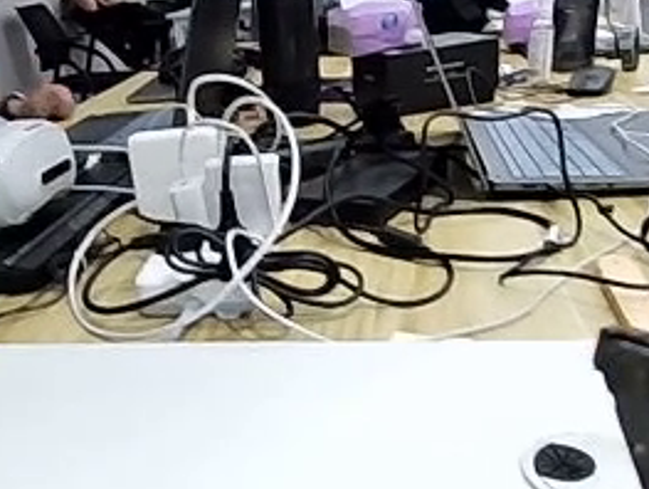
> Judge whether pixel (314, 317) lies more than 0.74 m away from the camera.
No.
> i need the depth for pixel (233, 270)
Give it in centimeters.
Roughly 49.0 cm from the viewpoint.
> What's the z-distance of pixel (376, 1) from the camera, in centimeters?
I'd estimate 115.6 cm.
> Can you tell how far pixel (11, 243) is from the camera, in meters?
It's about 0.621 m away.
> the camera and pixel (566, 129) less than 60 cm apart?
No.
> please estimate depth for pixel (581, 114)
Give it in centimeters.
103.9 cm from the camera.
